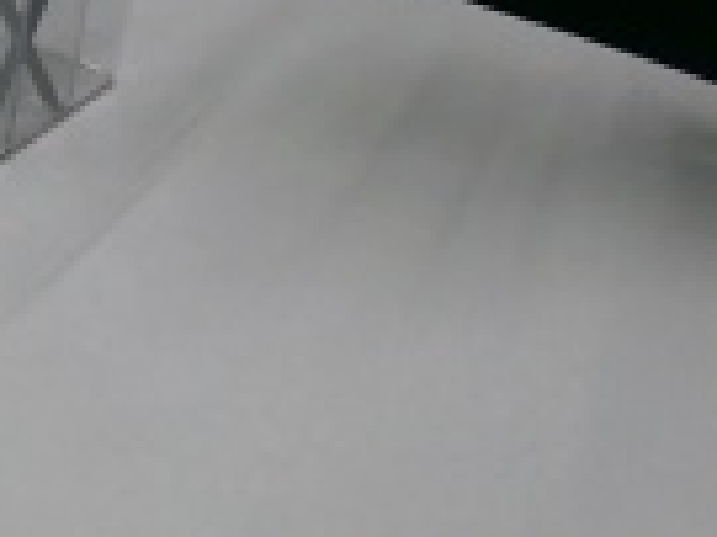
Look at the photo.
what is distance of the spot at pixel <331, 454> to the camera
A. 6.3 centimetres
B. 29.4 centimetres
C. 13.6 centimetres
B
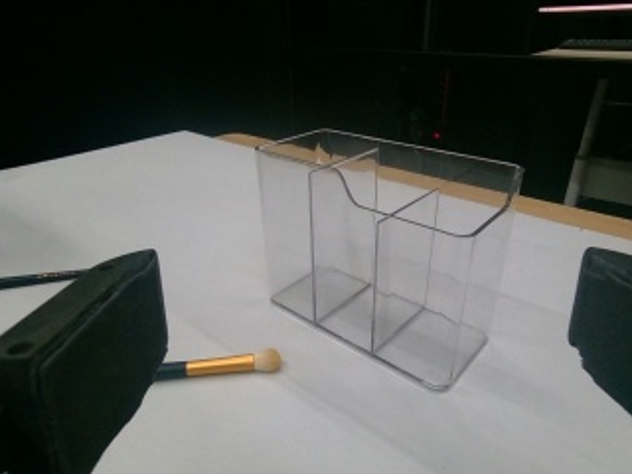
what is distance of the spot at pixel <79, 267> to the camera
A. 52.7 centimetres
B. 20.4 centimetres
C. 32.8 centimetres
C
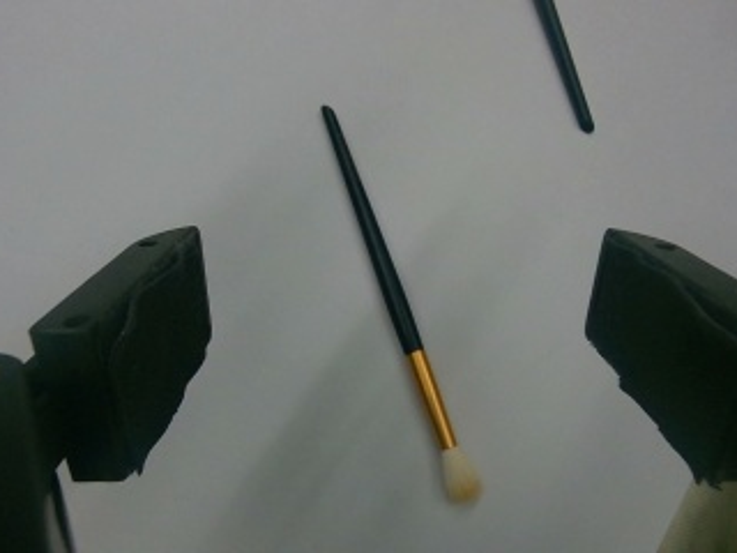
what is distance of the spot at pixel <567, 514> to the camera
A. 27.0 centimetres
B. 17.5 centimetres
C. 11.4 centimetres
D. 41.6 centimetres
B
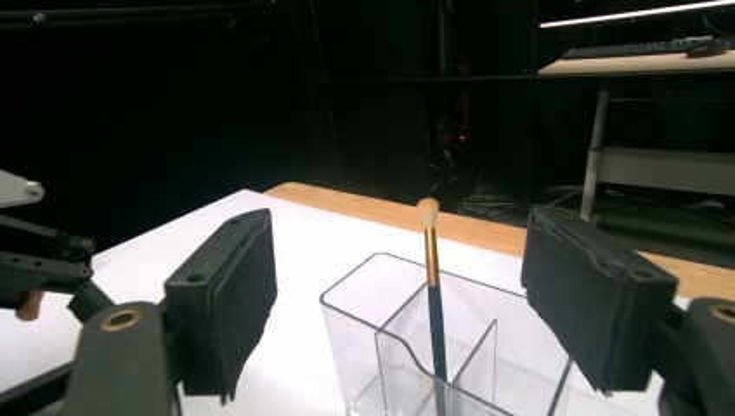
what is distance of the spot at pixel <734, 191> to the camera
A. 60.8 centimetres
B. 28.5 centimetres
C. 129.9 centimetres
C
